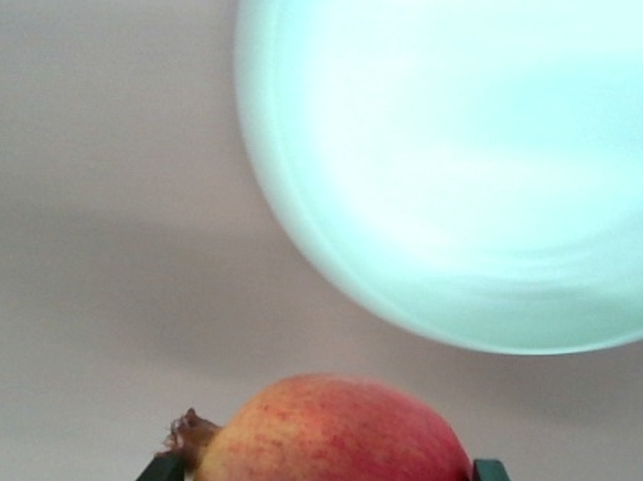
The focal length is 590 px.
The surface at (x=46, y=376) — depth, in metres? About 0.345 metres.
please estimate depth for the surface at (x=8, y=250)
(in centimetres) About 31.6 centimetres.
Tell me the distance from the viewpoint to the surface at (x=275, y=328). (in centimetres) About 30.5 centimetres.
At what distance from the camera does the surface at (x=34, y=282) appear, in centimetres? About 32.1 centimetres.
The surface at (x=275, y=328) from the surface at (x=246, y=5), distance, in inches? About 6.0 inches.
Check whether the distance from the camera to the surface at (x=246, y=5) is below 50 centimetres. Yes.
